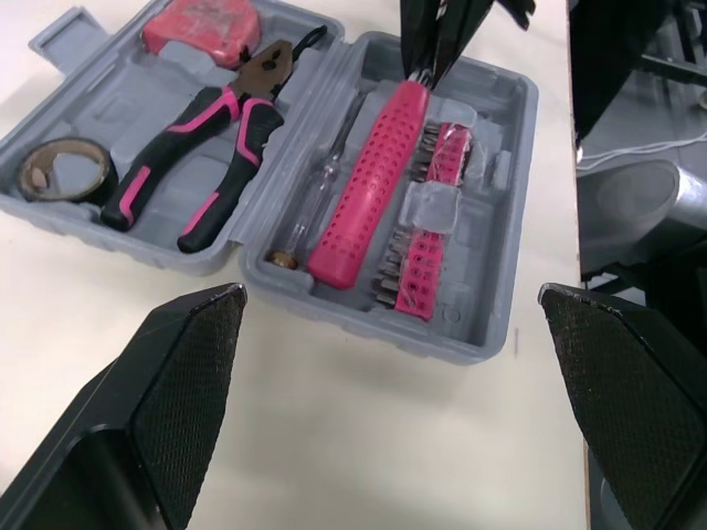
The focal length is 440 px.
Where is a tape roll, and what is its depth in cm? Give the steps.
Pixel: (35, 177)
Edge pixels: (21, 167), (116, 173)
Size in pixels = √((116 − 21)² + (173 − 167)²) = 95 px
Real size ≈ 4.4 cm
Distance from the camera = focal length × real size ÷ size in pixels = 440 × 4.4 ÷ 95 = 20.4 cm
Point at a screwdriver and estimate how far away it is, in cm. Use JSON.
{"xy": [325, 176], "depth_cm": 23.1}
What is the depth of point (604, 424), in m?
0.08
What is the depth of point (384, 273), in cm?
20.6
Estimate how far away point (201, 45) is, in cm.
25.9
